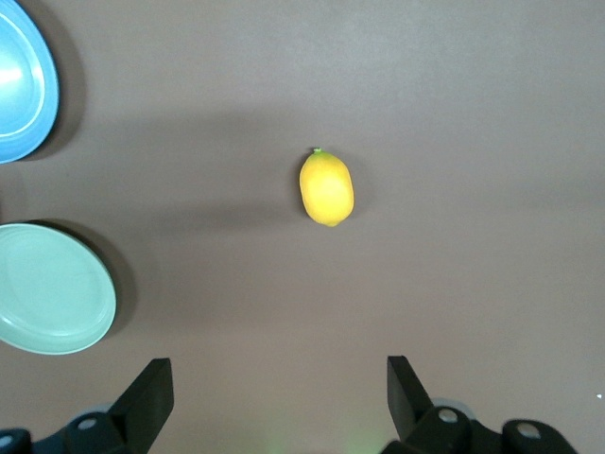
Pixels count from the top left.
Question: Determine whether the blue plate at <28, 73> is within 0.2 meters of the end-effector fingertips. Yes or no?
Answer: no

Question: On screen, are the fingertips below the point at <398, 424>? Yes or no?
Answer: no

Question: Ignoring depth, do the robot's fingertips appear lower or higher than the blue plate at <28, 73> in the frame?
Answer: lower

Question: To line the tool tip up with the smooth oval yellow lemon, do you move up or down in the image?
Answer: up

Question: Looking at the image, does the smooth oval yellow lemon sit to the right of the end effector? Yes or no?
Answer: yes

